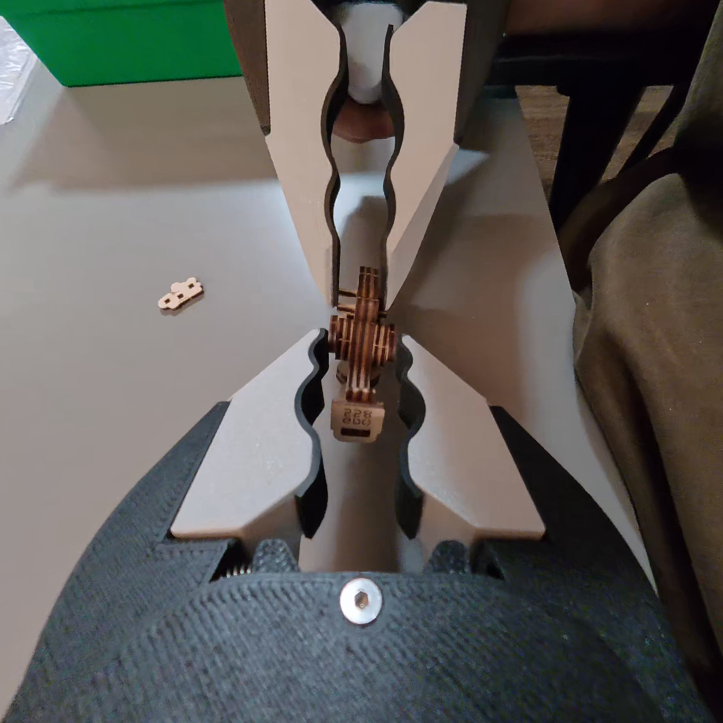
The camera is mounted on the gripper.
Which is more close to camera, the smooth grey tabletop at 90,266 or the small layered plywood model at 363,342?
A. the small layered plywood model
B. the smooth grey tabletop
A
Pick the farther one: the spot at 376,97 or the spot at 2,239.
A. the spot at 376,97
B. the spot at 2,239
B
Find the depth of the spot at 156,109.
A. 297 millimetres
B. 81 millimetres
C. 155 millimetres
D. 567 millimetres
A
